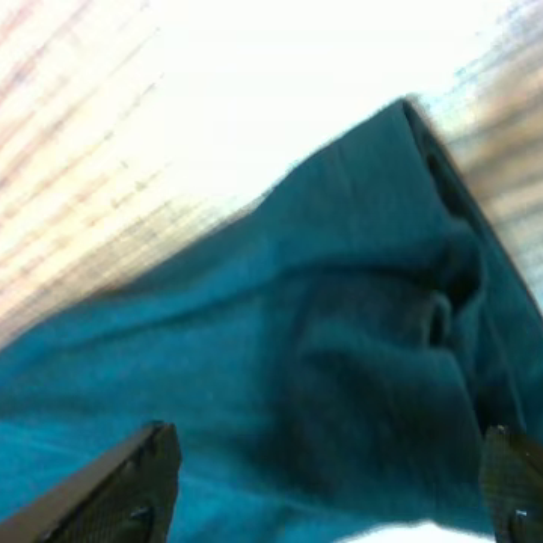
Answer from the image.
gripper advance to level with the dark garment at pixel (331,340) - 5.5 centimetres
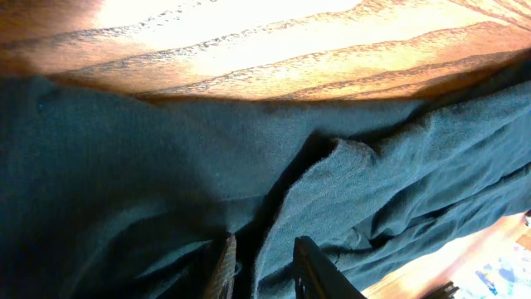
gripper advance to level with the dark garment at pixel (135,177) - 0.5 centimetres
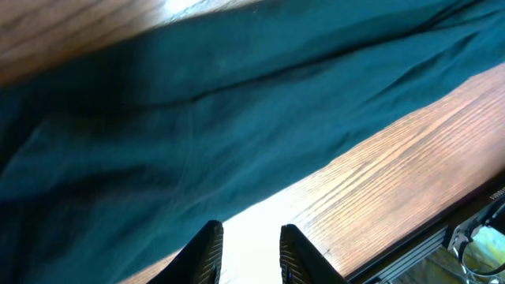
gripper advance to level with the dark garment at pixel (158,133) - 4.9 centimetres
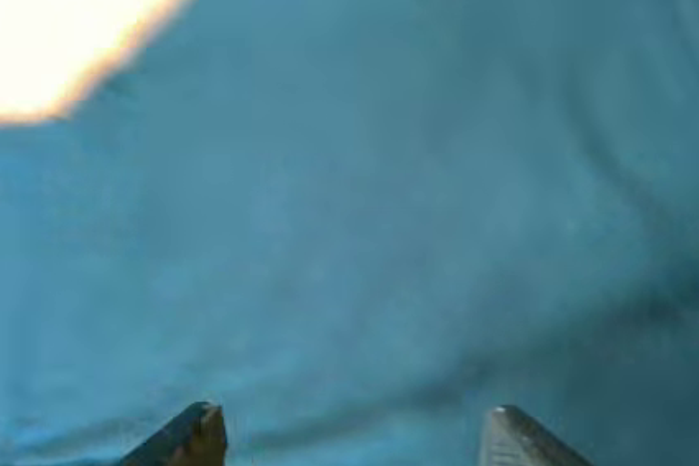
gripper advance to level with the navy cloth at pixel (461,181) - 10.4 centimetres
